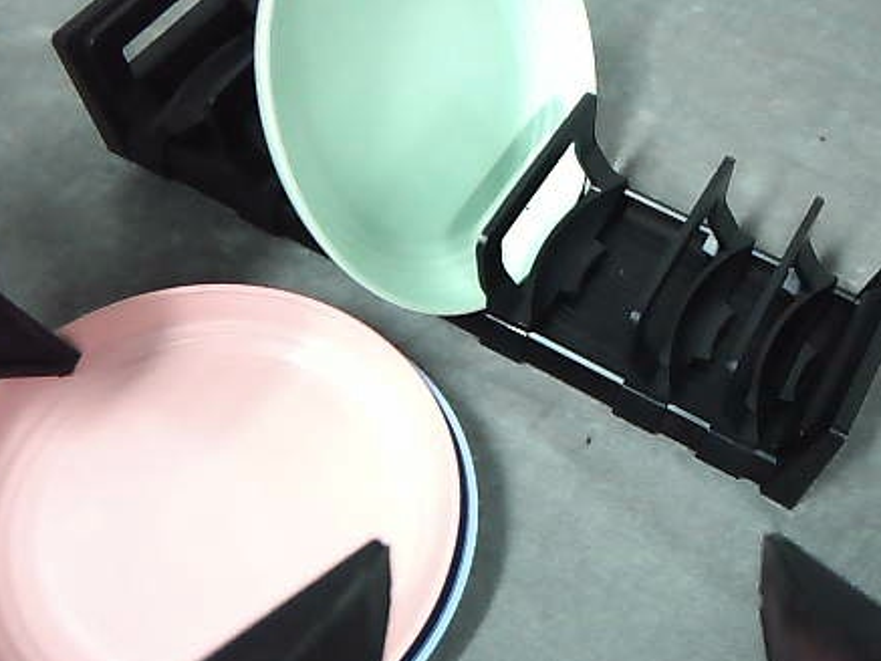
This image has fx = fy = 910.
Under 0.17 meters from my fingertips to the green plate at (x=420, y=71)?
[a] Yes
[b] No
b
How far is it from the fingertips to the pink plate at (x=178, y=496)?
[a] 0.328 meters
[b] 0.666 meters
a
